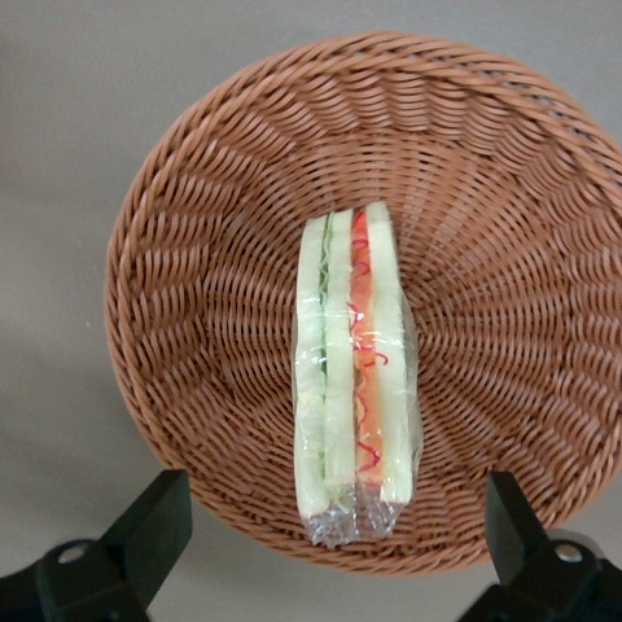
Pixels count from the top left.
Prompt: Is the basket at 544,272 beyond where the jaws end up after a 30 centimeters advance along their pointing direction? Reply YES or NO.
Response: NO

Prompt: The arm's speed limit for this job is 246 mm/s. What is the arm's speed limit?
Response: The arm's speed limit is 246 mm/s.

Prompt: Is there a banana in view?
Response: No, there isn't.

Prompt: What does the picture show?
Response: A plastic-wrapped sandwich lies in a round brown woven basket on a grey surface, with two black gripper fingers at the lower edge.

Prompt: How far do you have to raise or lower the gripper, in its own frame, to point straight at the basket at 544,272? Reply in plain English.
Response: Relative to where the jaws point in the wrist view, the basket at 544,272 is 5.7 centimeters up.

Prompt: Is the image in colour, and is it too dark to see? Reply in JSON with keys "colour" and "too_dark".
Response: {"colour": true, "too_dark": false}

